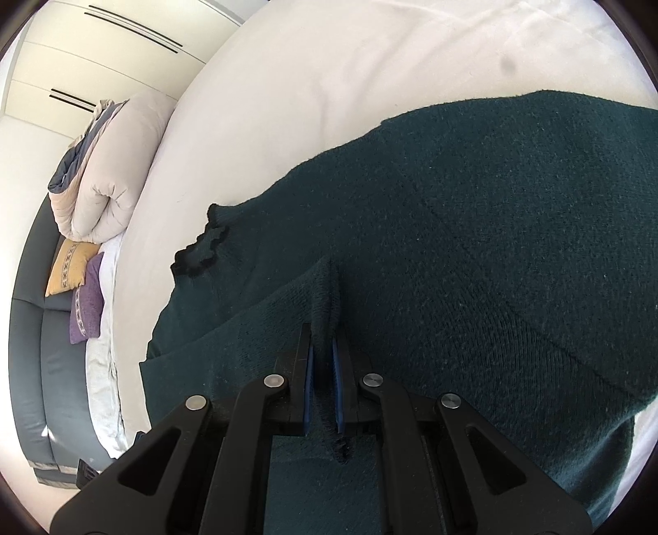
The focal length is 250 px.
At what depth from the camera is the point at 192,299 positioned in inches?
10.60

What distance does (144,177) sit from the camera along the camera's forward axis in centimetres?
89.3

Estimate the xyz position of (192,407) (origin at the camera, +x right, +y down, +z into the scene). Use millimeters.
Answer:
(-43, 44, 65)

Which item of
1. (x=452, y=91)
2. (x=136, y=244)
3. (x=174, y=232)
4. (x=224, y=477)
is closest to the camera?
(x=224, y=477)

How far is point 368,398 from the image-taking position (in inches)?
3.01

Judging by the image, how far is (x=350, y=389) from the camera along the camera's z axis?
0.261 feet

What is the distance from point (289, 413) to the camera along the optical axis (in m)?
0.071

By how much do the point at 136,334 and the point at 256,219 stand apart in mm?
562

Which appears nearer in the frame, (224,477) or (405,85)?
(224,477)

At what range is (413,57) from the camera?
0.176 m

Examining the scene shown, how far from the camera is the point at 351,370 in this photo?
0.089m

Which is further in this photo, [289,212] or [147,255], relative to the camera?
[147,255]

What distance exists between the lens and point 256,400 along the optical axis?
71 mm

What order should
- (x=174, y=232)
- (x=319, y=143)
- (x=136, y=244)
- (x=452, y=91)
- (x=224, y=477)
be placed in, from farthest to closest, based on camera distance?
(x=136, y=244) > (x=174, y=232) > (x=319, y=143) > (x=452, y=91) > (x=224, y=477)

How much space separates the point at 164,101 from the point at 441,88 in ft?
4.998

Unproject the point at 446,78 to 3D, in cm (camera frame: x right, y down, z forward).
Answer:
(10.0, -15.9, 15.3)

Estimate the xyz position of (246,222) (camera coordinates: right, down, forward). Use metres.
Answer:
(-0.073, -0.042, 0.225)

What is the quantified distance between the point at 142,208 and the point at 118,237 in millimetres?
569

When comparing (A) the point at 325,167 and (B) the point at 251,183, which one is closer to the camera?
(A) the point at 325,167

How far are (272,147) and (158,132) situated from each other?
45.26 inches

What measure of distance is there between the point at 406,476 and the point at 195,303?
0.275 metres

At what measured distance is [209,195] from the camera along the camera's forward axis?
1.140 ft

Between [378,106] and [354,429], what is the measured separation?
0.229m
